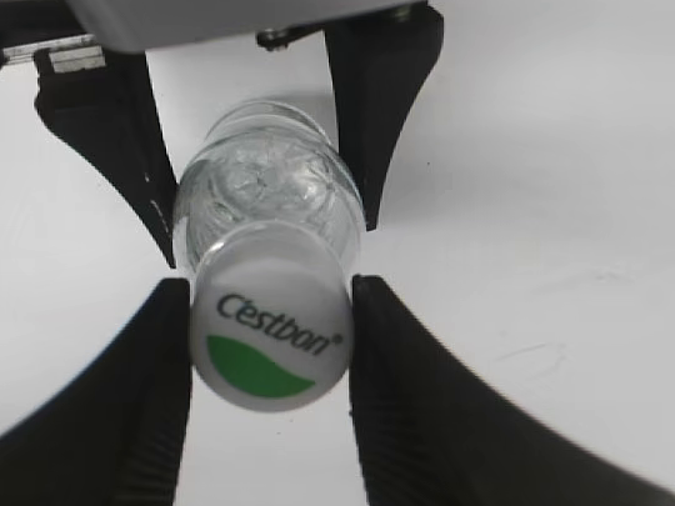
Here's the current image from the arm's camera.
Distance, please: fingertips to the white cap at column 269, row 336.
1.3 centimeters.
